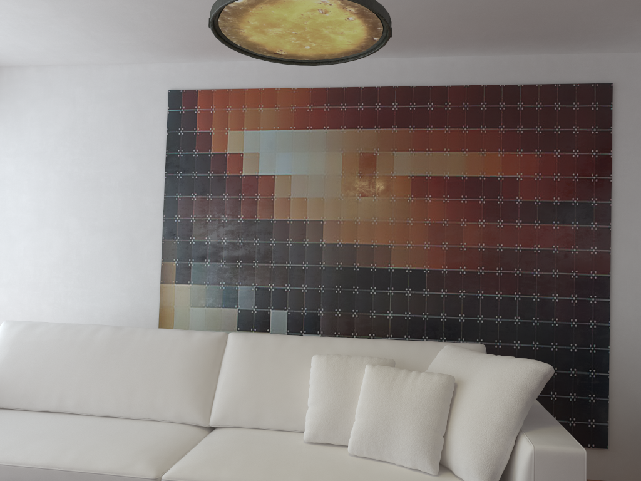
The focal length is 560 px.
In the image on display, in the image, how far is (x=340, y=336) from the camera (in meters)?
3.46

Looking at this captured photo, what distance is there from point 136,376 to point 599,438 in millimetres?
2611

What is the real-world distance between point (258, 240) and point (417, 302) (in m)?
1.07

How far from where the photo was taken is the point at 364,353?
271 centimetres

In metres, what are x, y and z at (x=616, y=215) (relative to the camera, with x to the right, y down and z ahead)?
(1.74, -0.15, 3.26)

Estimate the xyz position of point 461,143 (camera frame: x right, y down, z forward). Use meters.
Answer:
(0.86, -0.59, 3.40)

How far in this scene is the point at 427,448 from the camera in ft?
6.98

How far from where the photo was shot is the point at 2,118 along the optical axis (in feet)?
12.7

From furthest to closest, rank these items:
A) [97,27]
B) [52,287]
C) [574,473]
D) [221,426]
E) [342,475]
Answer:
[52,287], [97,27], [221,426], [342,475], [574,473]

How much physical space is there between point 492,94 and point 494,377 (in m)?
1.88

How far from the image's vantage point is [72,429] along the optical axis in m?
2.52

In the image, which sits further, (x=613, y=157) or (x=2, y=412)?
(x=613, y=157)

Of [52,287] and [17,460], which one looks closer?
[17,460]

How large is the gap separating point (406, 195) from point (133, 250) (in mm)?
1827

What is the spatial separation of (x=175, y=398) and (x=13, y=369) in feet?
2.95

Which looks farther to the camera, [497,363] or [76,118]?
[76,118]

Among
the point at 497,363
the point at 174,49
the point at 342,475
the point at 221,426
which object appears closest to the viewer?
the point at 342,475

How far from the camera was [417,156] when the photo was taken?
3.43 meters

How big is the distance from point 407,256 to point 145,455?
1873 millimetres

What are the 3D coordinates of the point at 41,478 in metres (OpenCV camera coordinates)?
(-1.09, 0.93, 2.18)

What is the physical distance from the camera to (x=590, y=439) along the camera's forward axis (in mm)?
3217

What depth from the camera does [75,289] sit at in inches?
147

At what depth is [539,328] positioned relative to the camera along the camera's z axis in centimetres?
328
